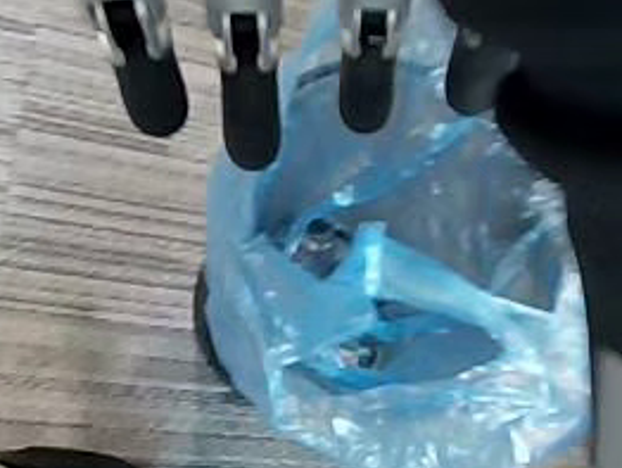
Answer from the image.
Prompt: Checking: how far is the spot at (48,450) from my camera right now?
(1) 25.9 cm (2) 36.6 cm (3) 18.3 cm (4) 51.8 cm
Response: (4)

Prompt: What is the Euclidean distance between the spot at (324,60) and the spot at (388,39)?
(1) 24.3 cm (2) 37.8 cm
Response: (1)

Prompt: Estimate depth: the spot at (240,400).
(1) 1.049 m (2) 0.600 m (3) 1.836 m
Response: (2)

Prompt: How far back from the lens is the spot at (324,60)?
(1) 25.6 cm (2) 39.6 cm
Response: (2)

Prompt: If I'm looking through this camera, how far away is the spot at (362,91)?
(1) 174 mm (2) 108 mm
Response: (1)

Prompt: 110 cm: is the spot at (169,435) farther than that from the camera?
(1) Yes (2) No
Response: (2)

